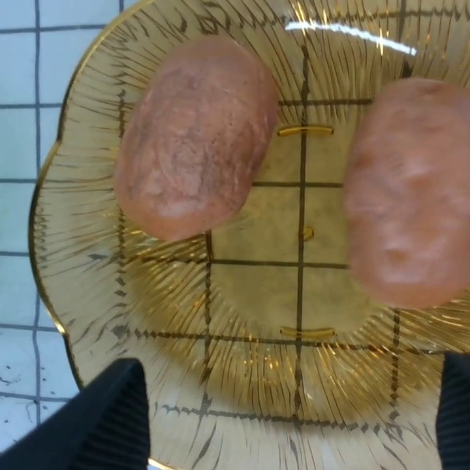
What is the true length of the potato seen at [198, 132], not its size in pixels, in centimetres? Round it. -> 9 centimeters
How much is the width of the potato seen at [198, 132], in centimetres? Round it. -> 6 centimeters
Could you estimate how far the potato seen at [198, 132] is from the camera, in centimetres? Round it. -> 24 centimeters
